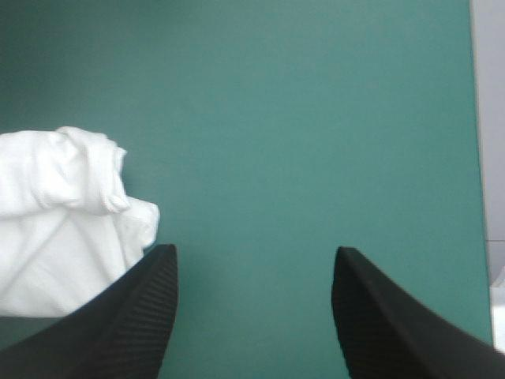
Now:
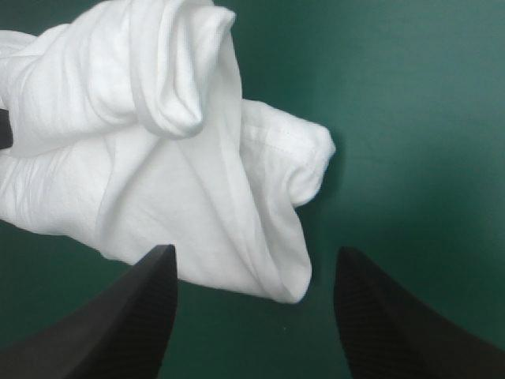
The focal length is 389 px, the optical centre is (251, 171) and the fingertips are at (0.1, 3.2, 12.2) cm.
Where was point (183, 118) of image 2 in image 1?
[122, 204]
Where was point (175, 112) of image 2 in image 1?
[118, 201]
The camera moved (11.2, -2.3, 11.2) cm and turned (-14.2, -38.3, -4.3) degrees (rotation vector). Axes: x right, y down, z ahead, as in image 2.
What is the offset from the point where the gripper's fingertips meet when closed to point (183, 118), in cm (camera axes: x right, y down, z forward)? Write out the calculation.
Match in image 1: (122, 204)
Lens distortion: small
Corrected for the turn = (122, 204) rotated by (14.2, 38.3, 4.3) degrees = (395, 103)
Disparity in x = 395 - 183 = 212 px
Pixels from centre = 395 - 251 = 144 px
Depth = (focal length * move right - pixels from centre * move ahead) / disparity = (389 * 11.2 - 144 * 11.2) / 212 = (4356.8 - 1612.8) / 212 = 2744 / 212 = 12.9 cm
Right of the camera = (x - centre x) * depth / focal length = (183 - 251) * 12.9 / 389 = -2.3 cm
Down from the camera = (y - centre y) * depth / focal length = (118 - 171) * 12.9 / 389 = -1.8 cm
Offset = (right, down, depth) - fingertips = (-2.3, -1.8, 12.9) - (0.1, 3.2, 12.2) = (-2.4, -5.0, 0.7) cm
Between the fingers? no
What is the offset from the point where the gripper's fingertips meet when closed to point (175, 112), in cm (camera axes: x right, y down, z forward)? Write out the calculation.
Match in image 1: (118, 201)
Lens distortion: small
Corrected for the turn = (118, 201) rotated by (14.2, 38.3, 4.3) degrees = (391, 100)
Disparity in x = 391 - 175 = 216 px
Pixels from centre = 391 - 251 = 140 px
Depth = (focal length * move right - pixels from centre * move ahead) / disparity = (389 * 11.2 - 140 * 11.2) / 216 = (4356.8 - 1568) / 216 = 2788.8 / 216 = 12.9 cm
Right of the camera = (x - centre x) * depth / focal length = (175 - 251) * 12.9 / 389 = -2.5 cm
Down from the camera = (y - centre y) * depth / focal length = (112 - 171) * 12.9 / 389 = -2.0 cm
Offset = (right, down, depth) - fingertips = (-2.5, -2.0, 12.9) - (0.1, 3.2, 12.2) = (-2.6, -5.2, 0.7) cm
Between the fingers? no
